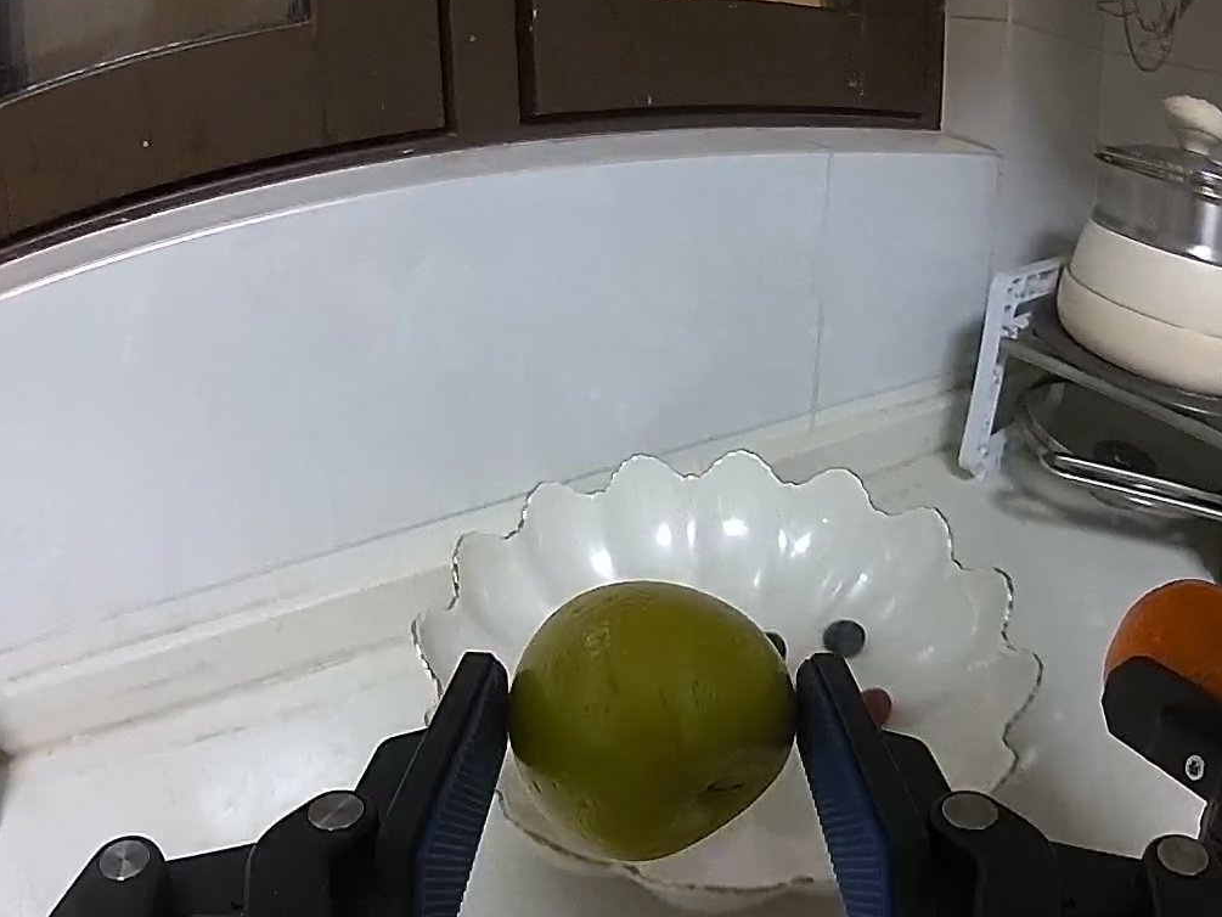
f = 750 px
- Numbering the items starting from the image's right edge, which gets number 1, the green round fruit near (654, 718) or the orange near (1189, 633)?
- the orange
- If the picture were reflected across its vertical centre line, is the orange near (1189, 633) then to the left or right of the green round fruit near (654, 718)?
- left
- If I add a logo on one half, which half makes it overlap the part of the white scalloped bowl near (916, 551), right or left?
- right
